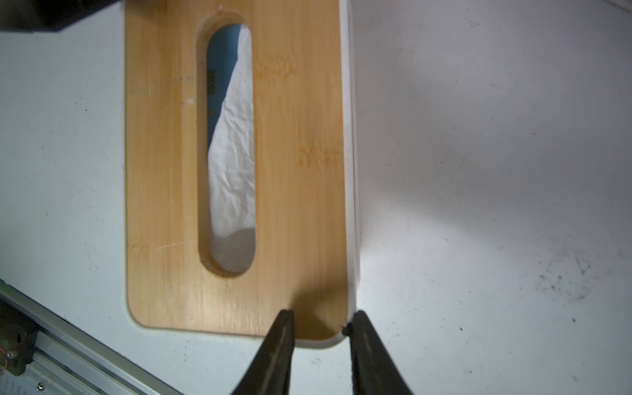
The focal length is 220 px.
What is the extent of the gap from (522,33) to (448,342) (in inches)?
8.94

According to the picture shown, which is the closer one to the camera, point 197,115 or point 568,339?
point 197,115

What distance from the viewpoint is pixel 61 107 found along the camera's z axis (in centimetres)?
23.5

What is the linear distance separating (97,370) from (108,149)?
245 mm

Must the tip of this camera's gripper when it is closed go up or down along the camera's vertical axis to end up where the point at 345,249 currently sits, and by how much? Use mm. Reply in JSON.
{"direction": "up", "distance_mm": 30}

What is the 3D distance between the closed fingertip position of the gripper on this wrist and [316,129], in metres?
0.08

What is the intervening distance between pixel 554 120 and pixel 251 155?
21.0cm

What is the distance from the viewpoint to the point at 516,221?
16.8 centimetres

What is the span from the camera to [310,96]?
9.7 centimetres

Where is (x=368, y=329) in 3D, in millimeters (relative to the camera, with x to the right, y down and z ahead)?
(18, 45, 80)

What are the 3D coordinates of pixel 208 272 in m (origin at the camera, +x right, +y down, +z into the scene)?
(-0.053, 0.034, 0.106)

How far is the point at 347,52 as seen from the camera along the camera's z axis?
9.6 cm

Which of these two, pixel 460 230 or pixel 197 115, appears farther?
pixel 460 230

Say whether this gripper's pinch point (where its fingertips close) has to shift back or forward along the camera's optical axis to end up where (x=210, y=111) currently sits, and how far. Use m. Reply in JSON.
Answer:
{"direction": "forward", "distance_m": 0.019}

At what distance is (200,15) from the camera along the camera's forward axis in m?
0.11

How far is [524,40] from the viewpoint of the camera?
0.512 ft

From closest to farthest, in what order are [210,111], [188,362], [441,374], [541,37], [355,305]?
[355,305]
[210,111]
[541,37]
[441,374]
[188,362]

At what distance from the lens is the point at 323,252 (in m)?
0.09

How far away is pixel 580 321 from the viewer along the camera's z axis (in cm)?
16.7

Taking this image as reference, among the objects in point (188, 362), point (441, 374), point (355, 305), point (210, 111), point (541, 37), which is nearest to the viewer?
point (355, 305)

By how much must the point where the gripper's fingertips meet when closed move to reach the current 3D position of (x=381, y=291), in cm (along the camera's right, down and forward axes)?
(5.4, 2.6, 9.6)

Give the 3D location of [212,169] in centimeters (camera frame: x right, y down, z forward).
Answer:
(-5.4, -1.3, 11.2)

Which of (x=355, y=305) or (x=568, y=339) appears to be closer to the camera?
(x=355, y=305)

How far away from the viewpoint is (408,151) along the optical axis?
177 millimetres

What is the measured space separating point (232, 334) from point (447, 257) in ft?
0.54

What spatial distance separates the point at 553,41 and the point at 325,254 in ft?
0.69

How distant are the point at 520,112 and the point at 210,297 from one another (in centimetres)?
23.0
